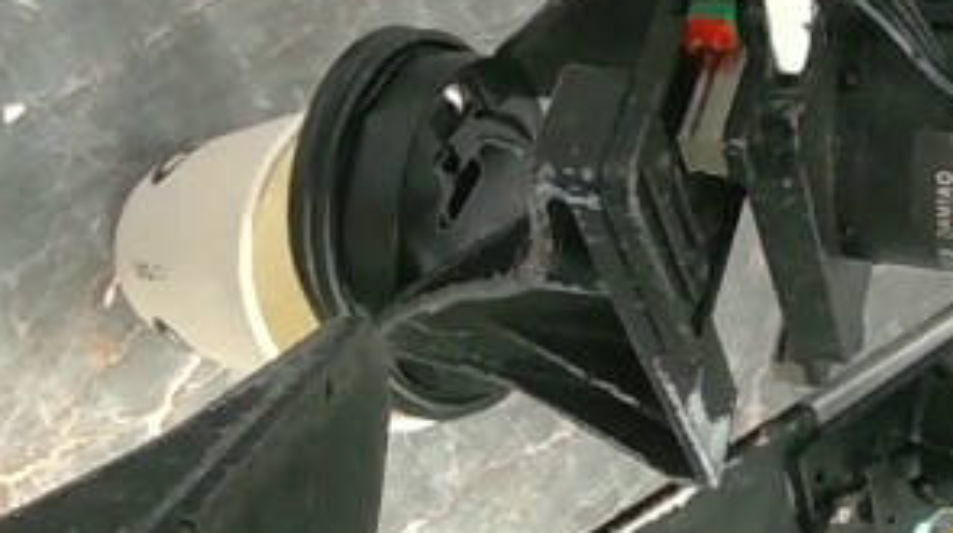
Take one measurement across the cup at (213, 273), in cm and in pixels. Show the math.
Physical size ~ 5.8 cm
Opposite edges: (203, 143), (221, 362)
Apparent size = sqrt((221 - 203)**2 + (362 - 143)**2) = 220 px
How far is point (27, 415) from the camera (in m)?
0.394
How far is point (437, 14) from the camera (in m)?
0.496
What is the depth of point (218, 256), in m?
0.338
